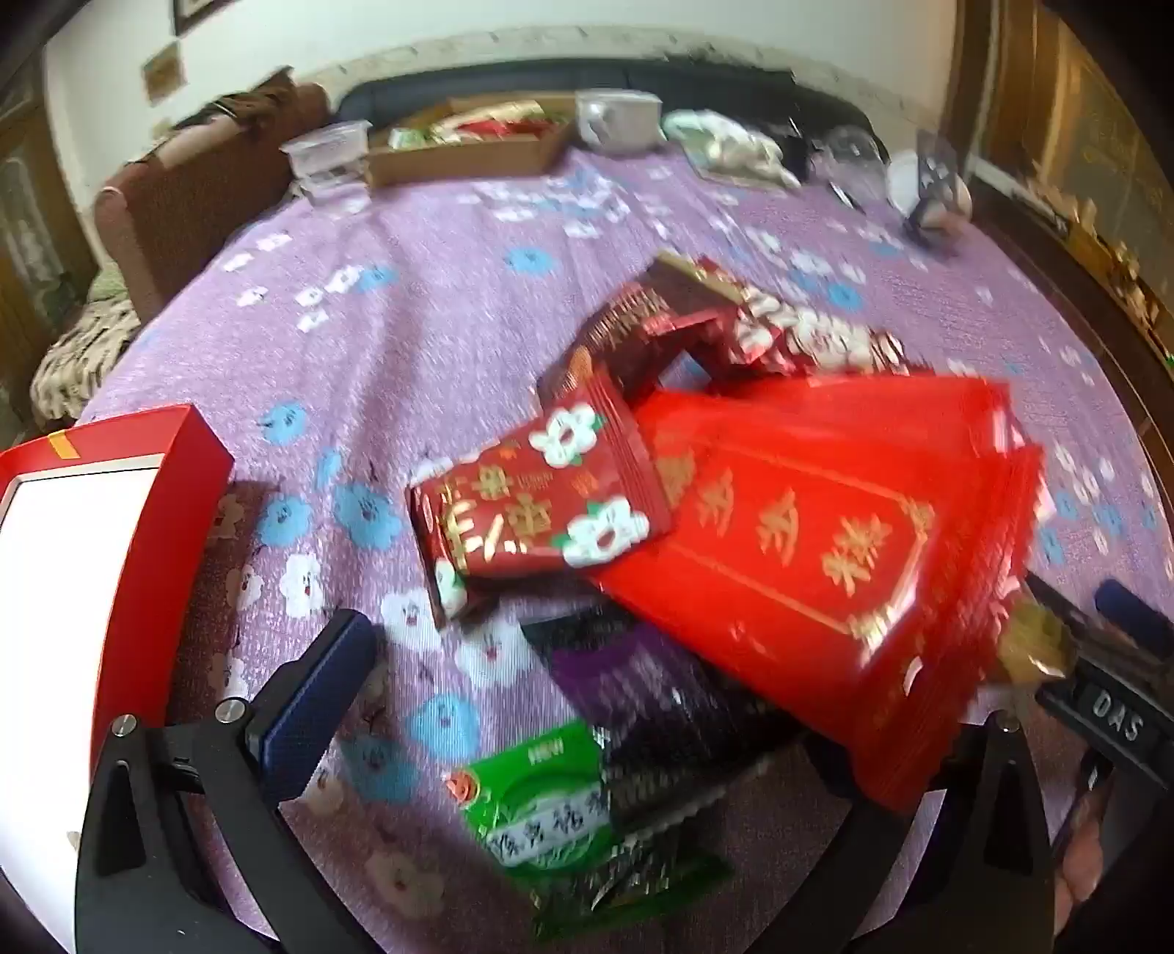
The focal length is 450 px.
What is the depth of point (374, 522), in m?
0.124
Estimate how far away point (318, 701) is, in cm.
7.4
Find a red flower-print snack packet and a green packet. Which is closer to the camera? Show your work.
Red flower-print snack packet: at (569, 492), depth ≈ 10.1 cm
Green packet: at (532, 803), depth ≈ 7.5 cm
Depths: 7.5 < 10.1
Answer: green packet
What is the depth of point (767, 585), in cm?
7.2
